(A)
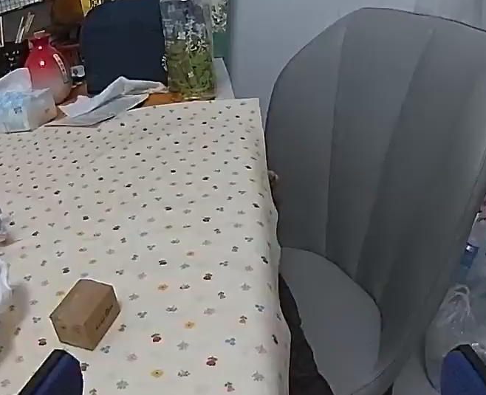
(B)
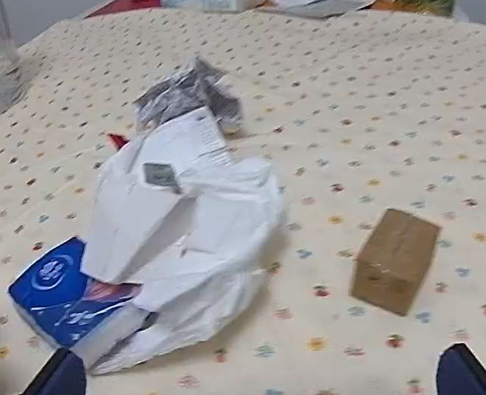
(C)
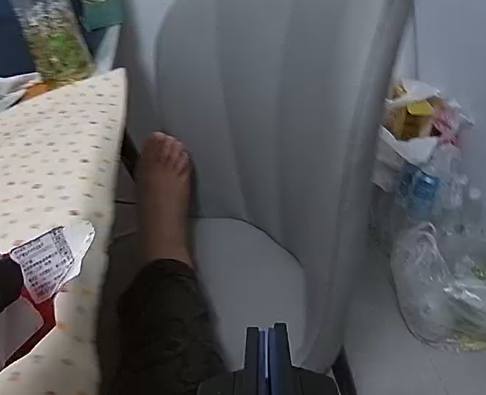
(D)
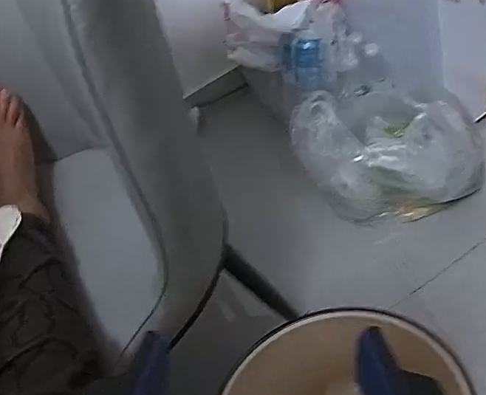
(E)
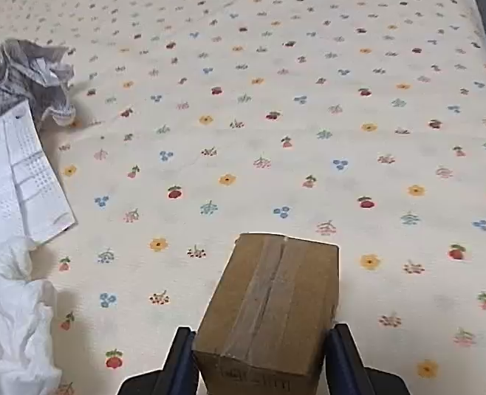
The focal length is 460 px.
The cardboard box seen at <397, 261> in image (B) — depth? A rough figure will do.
20 centimetres from the camera.
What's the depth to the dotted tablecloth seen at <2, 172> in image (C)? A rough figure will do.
Depth: 47 centimetres.
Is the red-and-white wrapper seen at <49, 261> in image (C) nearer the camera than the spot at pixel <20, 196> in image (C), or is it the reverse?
The nearer one is the red-and-white wrapper seen at <49, 261> in image (C).
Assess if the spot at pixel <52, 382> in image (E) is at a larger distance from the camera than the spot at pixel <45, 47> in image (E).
No
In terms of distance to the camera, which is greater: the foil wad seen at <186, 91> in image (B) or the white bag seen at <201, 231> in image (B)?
the foil wad
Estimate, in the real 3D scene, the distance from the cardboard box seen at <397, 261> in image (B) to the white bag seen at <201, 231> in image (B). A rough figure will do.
They're about 9 centimetres apart.
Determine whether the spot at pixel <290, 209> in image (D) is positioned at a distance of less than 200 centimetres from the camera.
Yes
